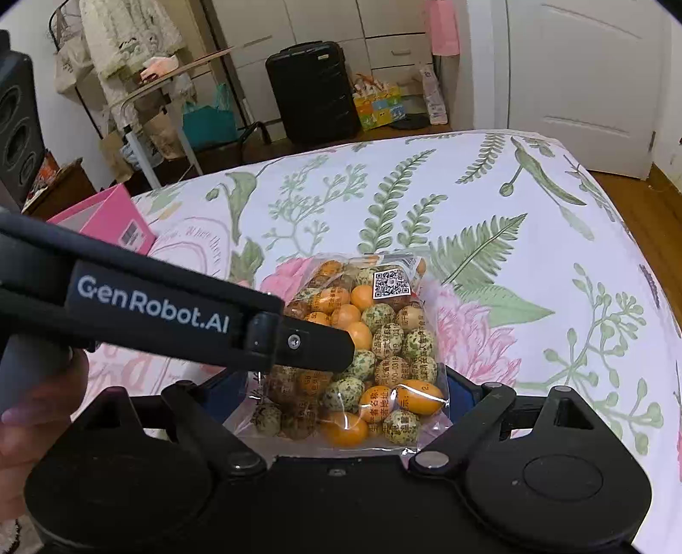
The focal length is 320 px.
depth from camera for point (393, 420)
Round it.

11 cm

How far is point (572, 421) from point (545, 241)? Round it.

24 cm

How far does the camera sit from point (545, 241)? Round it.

26 cm

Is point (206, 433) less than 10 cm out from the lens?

yes

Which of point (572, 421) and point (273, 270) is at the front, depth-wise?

point (572, 421)

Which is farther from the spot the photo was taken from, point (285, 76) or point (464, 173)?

point (285, 76)

